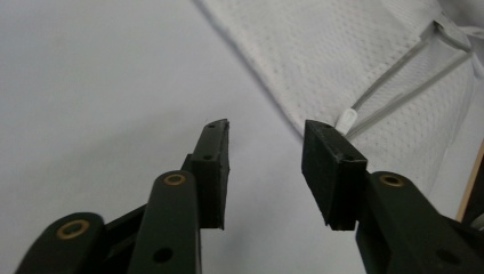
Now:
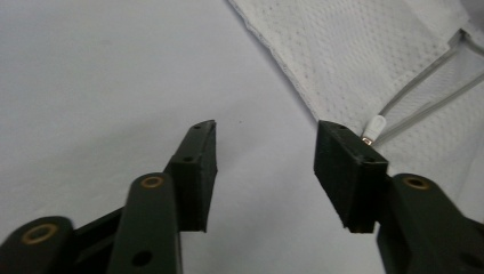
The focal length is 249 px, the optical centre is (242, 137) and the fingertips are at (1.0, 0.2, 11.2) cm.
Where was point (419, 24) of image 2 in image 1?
[391, 16]
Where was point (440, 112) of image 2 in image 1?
[410, 103]
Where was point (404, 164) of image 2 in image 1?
[376, 157]
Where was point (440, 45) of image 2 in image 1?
[411, 36]
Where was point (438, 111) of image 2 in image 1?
[409, 102]
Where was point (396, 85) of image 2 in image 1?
[369, 77]
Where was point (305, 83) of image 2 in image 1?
[274, 78]
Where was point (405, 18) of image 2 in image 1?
[378, 11]
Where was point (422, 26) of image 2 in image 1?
[395, 19]
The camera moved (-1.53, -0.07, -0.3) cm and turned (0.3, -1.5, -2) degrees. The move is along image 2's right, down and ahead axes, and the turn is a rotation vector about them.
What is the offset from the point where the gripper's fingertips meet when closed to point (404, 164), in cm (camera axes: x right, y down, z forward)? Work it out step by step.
Match in image 1: (376, 157)
Lens distortion: small
Without the rotation = (376, 157) rotated by (-0.3, 1.5, 2) degrees = (384, 163)
Disparity in x = 384 − 404 = -20 px
Pixels from centre = 384 − 242 = 142 px
Depth = (focal length × move right − pixels from centre × move ahead) ÷ disparity = (249 × (-1.53) − 142 × (-0.3)) ÷ (-20) = (-380.97 − (-42.6)) ÷ (-20) = -338.37 ÷ (-20) = 16.9 cm
Right of the camera ≈ 11.2 cm
Down from the camera ≈ 1.9 cm
Offset = (right, down, depth) − fingertips = (11.2, 1.9, 16.9) − (1.0, 0.2, 11.2) = (10.2, 1.7, 5.7) cm
Is that point where the fingertips would close? no
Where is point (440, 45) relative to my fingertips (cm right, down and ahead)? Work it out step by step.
Match in image 1: (411, 36)
Lens distortion: small
Without the rotation = (411, 36) rotated by (-0.3, 1.5, 2) degrees = (424, 42)
Disparity in x = 424 − 440 = -16 px
Pixels from centre = 424 − 242 = 182 px
Depth = (focal length × move right − pixels from centre × move ahead) ÷ disparity = (249 × (-1.53) − 182 × (-0.3)) ÷ (-16) = (-380.97 − (-54.6)) ÷ (-16) = -326.37 ÷ (-16) = 20.4 cm
Right of the camera ≈ 16.4 cm
Down from the camera ≈ -7.6 cm
Offset = (right, down, depth) − fingertips = (16.4, -7.6, 20.4) − (1.0, 0.2, 11.2) = (15.4, -7.8, 9.2) cm
Is that point where the fingertips would close? no
